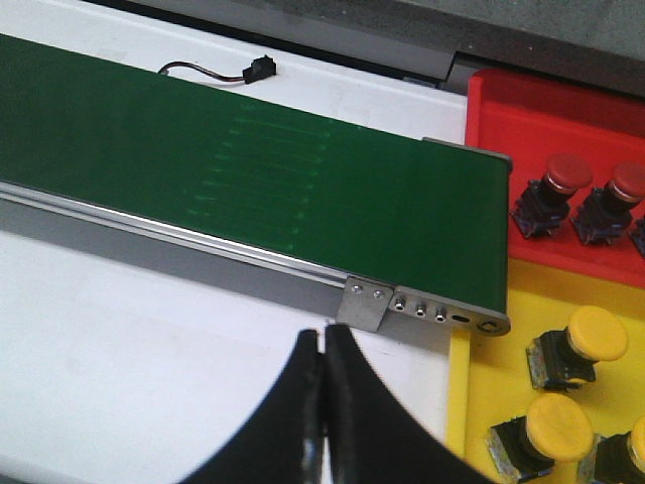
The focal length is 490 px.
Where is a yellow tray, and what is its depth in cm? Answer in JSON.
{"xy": [491, 390], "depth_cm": 37.5}
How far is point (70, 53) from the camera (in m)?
0.445
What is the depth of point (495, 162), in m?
0.419
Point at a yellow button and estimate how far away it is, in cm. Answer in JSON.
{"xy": [558, 428], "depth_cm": 29.0}
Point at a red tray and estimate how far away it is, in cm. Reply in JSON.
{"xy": [529, 118], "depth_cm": 56.1}
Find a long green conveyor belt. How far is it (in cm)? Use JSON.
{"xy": [346, 199], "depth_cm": 38.2}
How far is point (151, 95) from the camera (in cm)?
42.6
